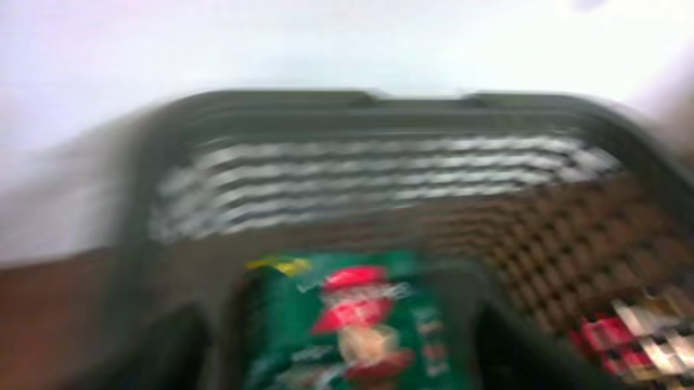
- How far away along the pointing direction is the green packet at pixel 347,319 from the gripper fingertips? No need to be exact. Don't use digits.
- Seven inches
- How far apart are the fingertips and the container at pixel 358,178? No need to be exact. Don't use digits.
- Ten inches
